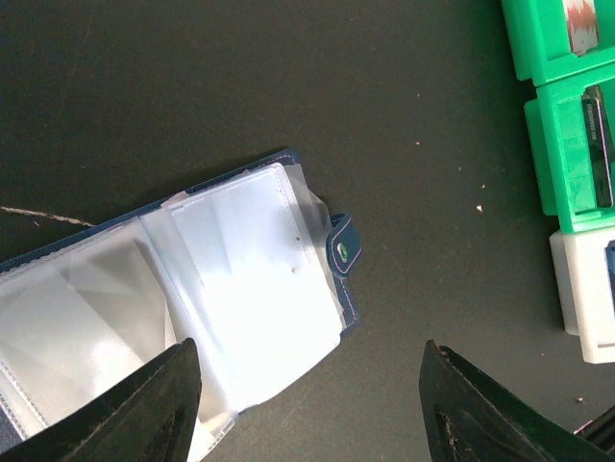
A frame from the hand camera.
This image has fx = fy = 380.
**Question:** How far is the thin credit card seen at [581, 19] from where the picture was taken?
**Answer:** ~33.7 centimeters

**Question:** tell me up or down in the wrist image to point at the thin credit card seen at [581, 19]
**Answer:** up

**Question:** Estimate the left/right move needed to align the gripper with the thin credit card seen at [581, 19].
**Answer:** right by 24.2 centimeters

